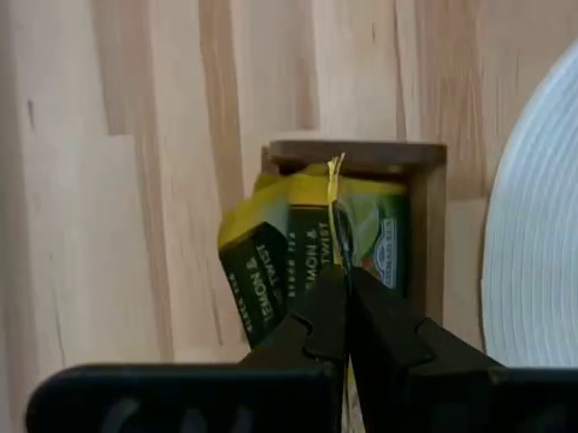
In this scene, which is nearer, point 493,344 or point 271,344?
point 271,344

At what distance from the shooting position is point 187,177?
215 mm

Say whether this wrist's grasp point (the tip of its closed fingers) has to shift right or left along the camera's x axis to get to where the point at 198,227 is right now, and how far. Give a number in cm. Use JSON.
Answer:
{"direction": "left", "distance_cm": 6.7}

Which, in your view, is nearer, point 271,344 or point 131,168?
point 271,344

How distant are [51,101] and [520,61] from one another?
0.849 feet

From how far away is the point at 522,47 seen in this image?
209 mm

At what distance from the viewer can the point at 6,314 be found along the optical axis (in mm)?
218

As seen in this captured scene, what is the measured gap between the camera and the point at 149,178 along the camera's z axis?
216 mm

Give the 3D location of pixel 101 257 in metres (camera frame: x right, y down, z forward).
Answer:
(-0.100, 0.022, 0.217)

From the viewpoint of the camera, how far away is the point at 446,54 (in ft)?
0.691

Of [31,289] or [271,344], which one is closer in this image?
[271,344]

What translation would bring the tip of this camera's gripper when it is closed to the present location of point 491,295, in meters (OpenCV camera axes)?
(0.094, 0.024, 0.099)

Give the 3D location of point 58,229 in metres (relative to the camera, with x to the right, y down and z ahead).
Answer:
(-0.123, 0.007, 0.217)

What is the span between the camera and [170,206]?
0.216 metres

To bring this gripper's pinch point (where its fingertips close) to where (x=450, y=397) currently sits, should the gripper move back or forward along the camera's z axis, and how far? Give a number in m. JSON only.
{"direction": "back", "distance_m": 0.064}

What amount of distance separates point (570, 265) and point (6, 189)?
12.24 inches

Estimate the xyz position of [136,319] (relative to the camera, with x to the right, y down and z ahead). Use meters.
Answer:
(-0.082, 0.056, 0.216)

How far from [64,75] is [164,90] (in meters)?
0.054

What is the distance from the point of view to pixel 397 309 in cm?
7.7

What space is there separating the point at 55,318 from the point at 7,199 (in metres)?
0.069

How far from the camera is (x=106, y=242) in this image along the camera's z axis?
0.711ft

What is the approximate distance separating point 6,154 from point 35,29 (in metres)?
0.069

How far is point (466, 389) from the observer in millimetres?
41

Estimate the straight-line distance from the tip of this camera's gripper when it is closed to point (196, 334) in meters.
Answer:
0.133

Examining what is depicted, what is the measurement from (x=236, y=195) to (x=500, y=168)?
14.6cm
